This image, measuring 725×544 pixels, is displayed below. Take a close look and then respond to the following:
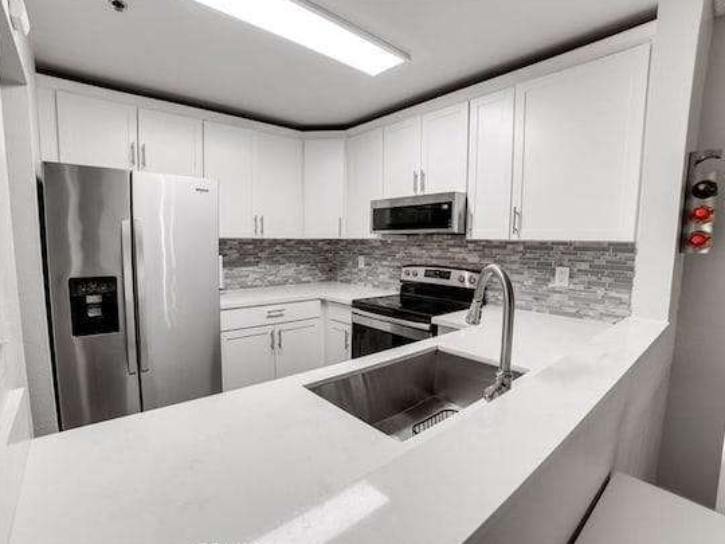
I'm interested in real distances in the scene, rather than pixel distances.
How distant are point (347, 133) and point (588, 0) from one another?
191cm

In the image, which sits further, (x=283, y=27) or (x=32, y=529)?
(x=283, y=27)

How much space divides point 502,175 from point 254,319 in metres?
1.94

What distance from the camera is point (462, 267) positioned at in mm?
2797

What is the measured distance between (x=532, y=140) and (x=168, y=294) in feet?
7.33

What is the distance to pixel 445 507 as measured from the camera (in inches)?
19.9

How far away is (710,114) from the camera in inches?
74.4

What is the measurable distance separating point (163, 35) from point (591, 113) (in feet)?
7.20

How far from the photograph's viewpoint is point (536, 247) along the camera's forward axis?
2474 mm

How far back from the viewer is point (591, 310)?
2.27 meters

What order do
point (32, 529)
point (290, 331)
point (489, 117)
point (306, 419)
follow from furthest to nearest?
1. point (290, 331)
2. point (489, 117)
3. point (306, 419)
4. point (32, 529)

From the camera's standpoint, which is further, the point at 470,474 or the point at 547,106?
the point at 547,106

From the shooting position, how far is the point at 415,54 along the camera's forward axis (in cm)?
212

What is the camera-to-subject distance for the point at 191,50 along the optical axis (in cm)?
197

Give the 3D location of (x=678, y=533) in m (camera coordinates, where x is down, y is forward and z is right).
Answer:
(0.70, 1.05, 0.84)

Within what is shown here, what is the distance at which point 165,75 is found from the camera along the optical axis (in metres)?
2.28

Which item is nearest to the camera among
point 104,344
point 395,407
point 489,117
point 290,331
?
point 395,407

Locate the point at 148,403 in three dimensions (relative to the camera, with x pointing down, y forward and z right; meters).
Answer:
(0.73, 1.98, -1.19)

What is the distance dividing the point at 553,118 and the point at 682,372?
147 cm

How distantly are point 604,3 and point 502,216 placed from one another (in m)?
1.06

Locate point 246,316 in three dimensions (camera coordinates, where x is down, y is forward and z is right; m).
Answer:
(0.33, 2.68, -0.86)

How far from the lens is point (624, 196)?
6.22ft

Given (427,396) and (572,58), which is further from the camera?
(572,58)
